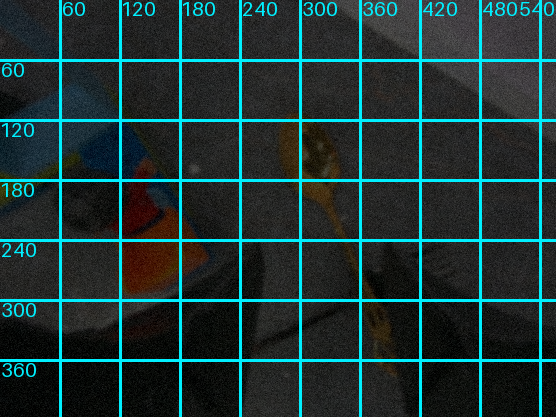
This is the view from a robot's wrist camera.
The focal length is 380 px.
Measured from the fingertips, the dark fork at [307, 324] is 8 cm away.
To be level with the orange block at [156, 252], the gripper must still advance 2 cm.
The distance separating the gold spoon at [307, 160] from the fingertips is 8 cm.
